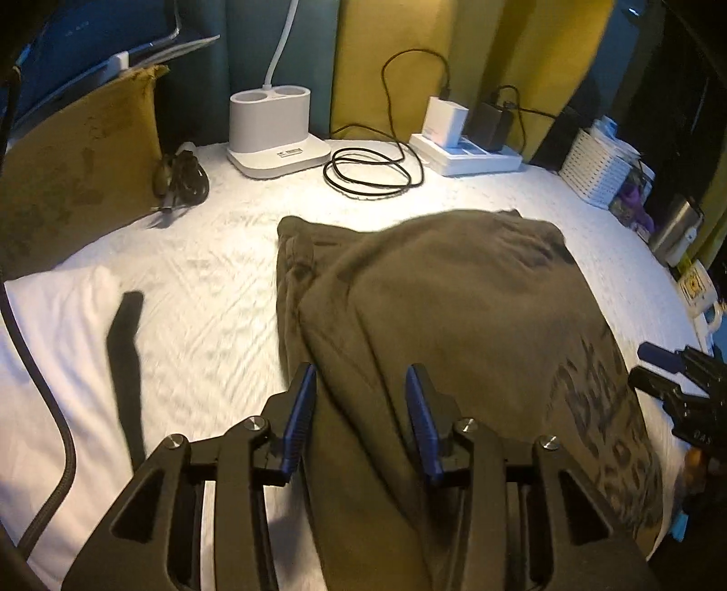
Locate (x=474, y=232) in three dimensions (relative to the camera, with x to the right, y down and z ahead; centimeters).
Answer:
(8.6, -5.2, 19.8)

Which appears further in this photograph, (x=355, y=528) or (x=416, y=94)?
(x=416, y=94)

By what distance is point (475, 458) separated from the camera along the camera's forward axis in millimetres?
61

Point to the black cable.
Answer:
[368, 175]

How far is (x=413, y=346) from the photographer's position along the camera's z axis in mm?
142

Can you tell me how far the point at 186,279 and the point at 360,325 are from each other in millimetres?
122

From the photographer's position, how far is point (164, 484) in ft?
0.15

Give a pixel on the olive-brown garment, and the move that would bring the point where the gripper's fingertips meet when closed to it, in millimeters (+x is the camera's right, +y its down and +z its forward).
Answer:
[445,309], offset (48, -30, 24)

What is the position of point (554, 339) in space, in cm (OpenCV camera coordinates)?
(13.0, 2.6, 15.5)

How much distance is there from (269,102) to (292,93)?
0.04 metres

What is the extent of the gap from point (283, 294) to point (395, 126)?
0.29 m

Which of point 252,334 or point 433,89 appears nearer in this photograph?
point 252,334

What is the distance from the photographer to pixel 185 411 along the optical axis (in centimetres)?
11.6

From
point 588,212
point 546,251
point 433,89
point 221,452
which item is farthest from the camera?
point 588,212

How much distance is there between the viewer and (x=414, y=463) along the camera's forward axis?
10.6 centimetres

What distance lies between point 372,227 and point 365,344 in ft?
0.37

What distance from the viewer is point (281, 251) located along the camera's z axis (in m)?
0.18

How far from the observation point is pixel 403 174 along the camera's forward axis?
28.1cm

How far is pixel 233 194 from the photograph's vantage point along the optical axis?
0.722 feet
